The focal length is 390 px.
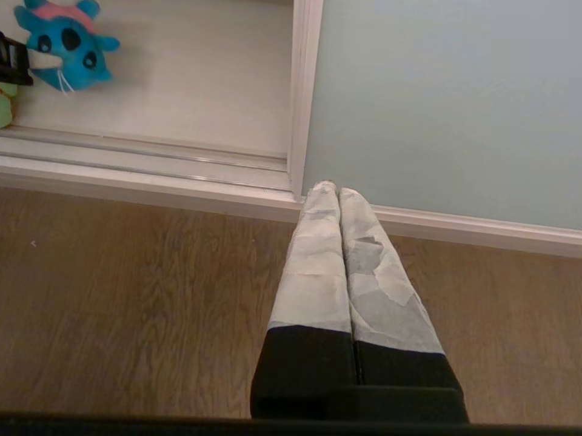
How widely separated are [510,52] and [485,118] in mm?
106

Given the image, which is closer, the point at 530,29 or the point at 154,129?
the point at 530,29

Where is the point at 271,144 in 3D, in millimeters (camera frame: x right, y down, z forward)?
(-39, -147, 783)

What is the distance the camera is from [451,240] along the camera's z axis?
32.60 inches

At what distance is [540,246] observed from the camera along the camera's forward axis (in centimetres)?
81.1

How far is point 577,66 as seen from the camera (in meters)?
0.415

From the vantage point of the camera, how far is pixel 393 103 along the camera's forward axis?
491 millimetres

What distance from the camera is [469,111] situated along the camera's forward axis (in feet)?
1.606

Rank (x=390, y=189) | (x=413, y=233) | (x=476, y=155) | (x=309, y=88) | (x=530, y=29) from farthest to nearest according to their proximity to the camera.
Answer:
(x=413, y=233) → (x=390, y=189) → (x=476, y=155) → (x=309, y=88) → (x=530, y=29)

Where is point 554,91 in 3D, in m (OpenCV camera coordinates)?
(0.310, -0.149, 0.449)

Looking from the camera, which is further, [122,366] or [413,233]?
[413,233]

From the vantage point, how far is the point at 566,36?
15.17 inches

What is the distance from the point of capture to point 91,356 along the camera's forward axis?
66.6 centimetres

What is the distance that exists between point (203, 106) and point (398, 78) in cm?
47.4

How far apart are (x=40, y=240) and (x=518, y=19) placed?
0.834 meters

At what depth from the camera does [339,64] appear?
1.456 ft

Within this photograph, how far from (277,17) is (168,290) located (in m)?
0.673

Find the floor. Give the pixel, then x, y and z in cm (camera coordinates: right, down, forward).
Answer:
(90,303), at (-36.0, 15.4, 70.5)
